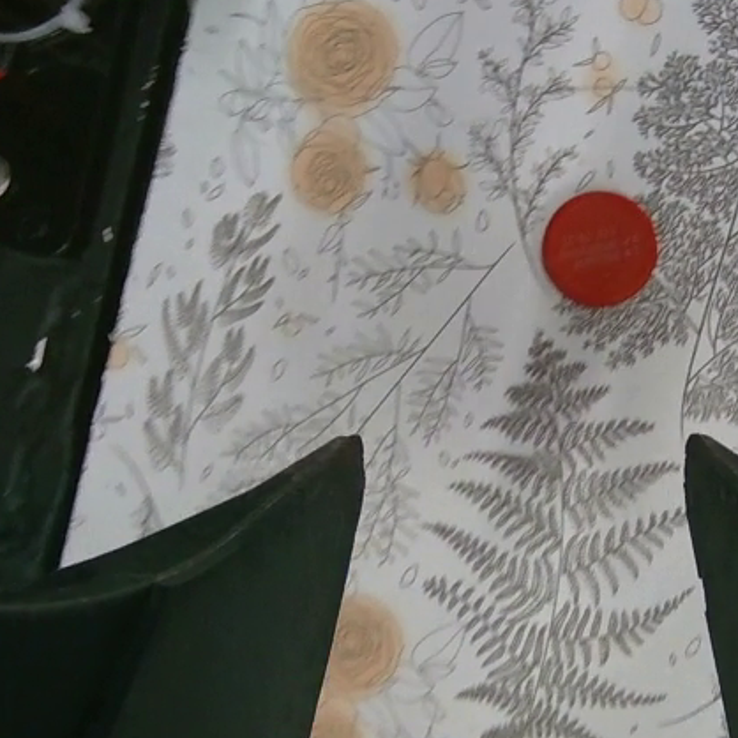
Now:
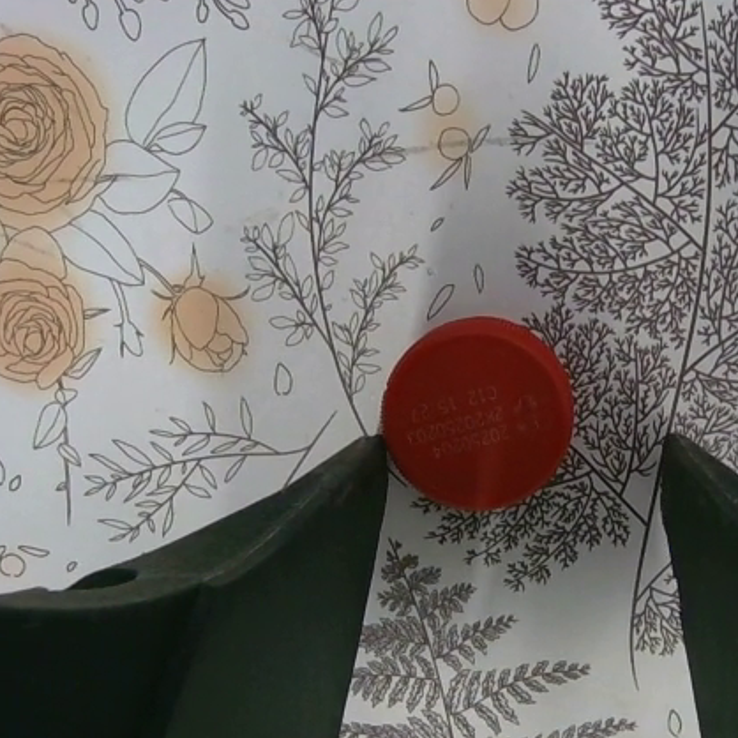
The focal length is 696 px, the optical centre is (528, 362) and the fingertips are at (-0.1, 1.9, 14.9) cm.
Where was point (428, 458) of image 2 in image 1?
[572, 268]
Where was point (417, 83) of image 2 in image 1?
[586, 50]
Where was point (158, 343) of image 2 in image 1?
[407, 192]
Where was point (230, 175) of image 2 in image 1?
[466, 93]
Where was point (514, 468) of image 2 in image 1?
[621, 282]
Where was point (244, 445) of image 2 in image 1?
[452, 261]
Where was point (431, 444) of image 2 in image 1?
[575, 259]
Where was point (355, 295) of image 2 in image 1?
[534, 173]
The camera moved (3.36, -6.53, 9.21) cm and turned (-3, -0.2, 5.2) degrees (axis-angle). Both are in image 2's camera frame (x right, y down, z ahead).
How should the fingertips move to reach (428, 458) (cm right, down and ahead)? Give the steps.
In image 1: (572, 268)
Lens distortion: small
Without the rotation = (572, 268) rotated by (3, 0.2, -5.2) degrees = (564, 227)
Disparity in y = 227 − 458 = -231 px
Pixels from centre = 227 − 362 = -135 px
Depth = (focal length × move down − pixels from centre × move ahead) ÷ disparity = (696 × (-6.53) − (-135) × 9.21) ÷ (-231) = (-4544.88 − (-1243.35)) ÷ (-231) = -3301.53 ÷ (-231) = 14.3 cm
Right of the camera = (x − centre x) × depth ÷ focal length = (428 − 528) × 14.3 ÷ 696 = -2.1 cm
Down from the camera = (y − centre y) × depth ÷ focal length = (458 − 362) × 14.3 ÷ 696 = 2.0 cm
From the fingertips = (right, down, depth) − fingertips = (-2.1, 2.0, 14.3) − (-0.1, 1.9, 14.9) = (-2.0, 0.1, -0.6) cm
Is that point where the fingertips would close? yes
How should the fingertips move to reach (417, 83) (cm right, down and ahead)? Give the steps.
In image 1: (586, 50)
Lens distortion: small
Without the rotation = (586, 50) rotated by (3, 0.2, -5.2) degrees = (559, 1)
Disparity in x = 559 − 417 = 142 px
Pixels from centre = 559 − 528 = 31 px
Depth = (focal length × move right − pixels from centre × move ahead) ÷ disparity = (696 × 3.36 − 31 × 9.21) ÷ 142 = (2338.56 − 285.51) ÷ 142 = 2053.05 ÷ 142 = 14.5 cm
Right of the camera = (x − centre x) × depth ÷ focal length = (417 − 528) × 14.5 ÷ 696 = -2.3 cm
Down from the camera = (y − centre y) × depth ÷ focal length = (83 − 362) × 14.5 ÷ 696 = -5.8 cm
From the fingertips = (right, down, depth) − fingertips = (-2.3, -5.8, 14.5) − (-0.1, 1.9, 14.9) = (-2.2, -7.7, -0.4) cm
Is that point where the fingertips would close? no
